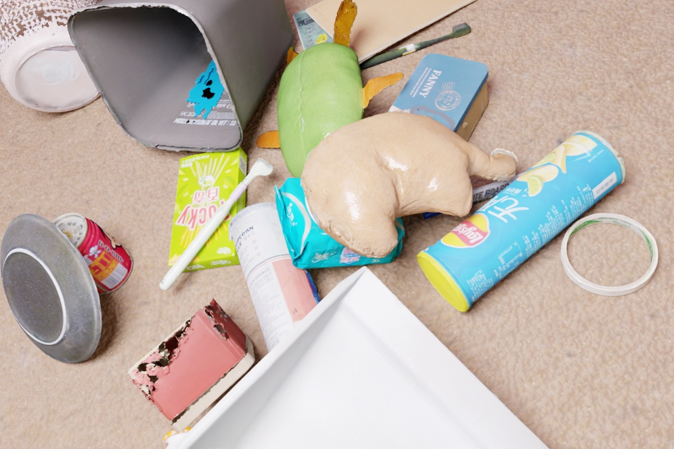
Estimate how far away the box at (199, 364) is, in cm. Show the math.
Edge pixels: (151, 403), (238, 326)
Actual size across the view ≈ 10.7 cm
Apparent size = √((238 - 151)² + (403 - 326)²) = 116 px
Focal length ≈ 590 px
Distance from the camera = focal length · actual size / apparent size = 590 · 10.7 / 116 = 54.4 cm
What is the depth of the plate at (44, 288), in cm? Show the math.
Edge pixels: (17, 216), (84, 362)
Actual size across the view ≈ 17.7 cm
Apparent size = √((84 - 17)² + (362 - 216)²) = 161 px
Distance from the camera = focal length · actual size / apparent size = 590 · 17.7 / 161 = 64.9 cm
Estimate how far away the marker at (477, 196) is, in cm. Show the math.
Edge pixels: (423, 216), (518, 175)
Actual size across the view ≈ 11.3 cm
Apparent size = √((518 - 423)² + (216 - 175)²) = 103 px
Distance from the camera = focal length · actual size / apparent size = 590 · 11.3 / 103 = 64.7 cm
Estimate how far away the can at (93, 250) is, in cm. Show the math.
Edge pixels: (68, 213), (118, 288)
Actual size across the view ≈ 10.8 cm
Apparent size = √((118 - 68)² + (288 - 213)²) = 90 px
Distance from the camera = focal length · actual size / apparent size = 590 · 10.8 / 90 = 70.8 cm
